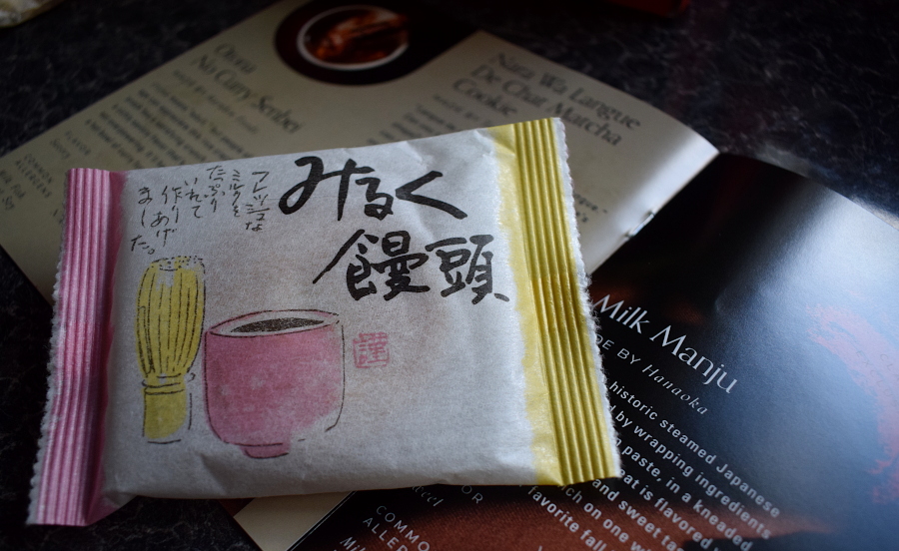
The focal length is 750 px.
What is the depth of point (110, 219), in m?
0.154
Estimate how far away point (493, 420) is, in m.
0.138
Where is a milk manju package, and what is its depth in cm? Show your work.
Location: (325, 327)
Endpoints: (53, 359), (584, 295)
Span in pixels = sqrt((584 - 53)^2 + (359 - 295)^2) = 535 px
Real span: about 10.2 cm
Depth = focal length * real span / span in pixels = 750 * 10.2 / 535 = 14.3 cm
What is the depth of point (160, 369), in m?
0.139
